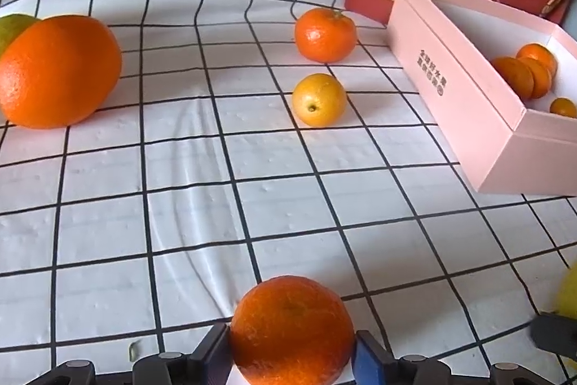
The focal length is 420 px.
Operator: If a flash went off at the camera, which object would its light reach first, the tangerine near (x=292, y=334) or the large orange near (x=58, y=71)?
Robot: the tangerine
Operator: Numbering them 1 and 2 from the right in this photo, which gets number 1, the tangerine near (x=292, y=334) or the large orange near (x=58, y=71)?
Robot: the tangerine
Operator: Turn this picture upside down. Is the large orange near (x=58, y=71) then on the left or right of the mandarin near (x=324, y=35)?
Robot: right
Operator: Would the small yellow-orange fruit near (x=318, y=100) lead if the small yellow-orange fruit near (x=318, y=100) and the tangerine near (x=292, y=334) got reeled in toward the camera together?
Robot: no
